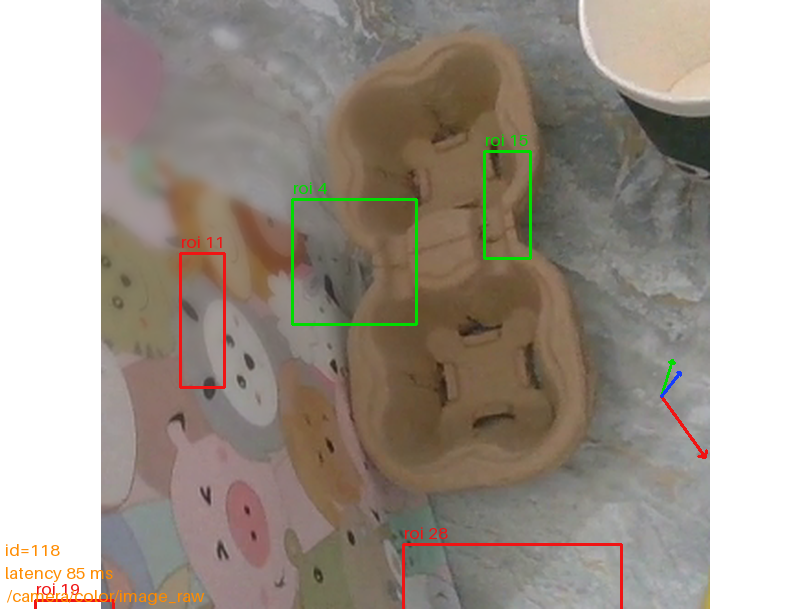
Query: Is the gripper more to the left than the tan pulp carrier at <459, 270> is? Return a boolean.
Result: True
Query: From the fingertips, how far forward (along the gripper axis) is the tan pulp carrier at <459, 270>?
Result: About 9.2 inches.
